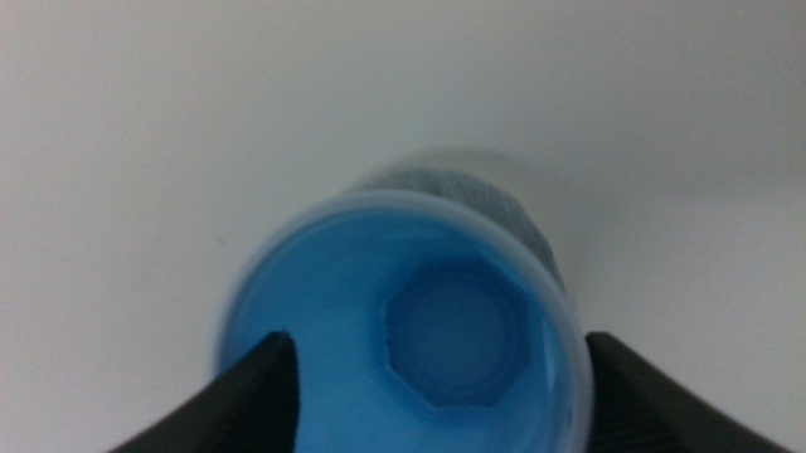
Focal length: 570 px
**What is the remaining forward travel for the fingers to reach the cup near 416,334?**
0.056 m more.

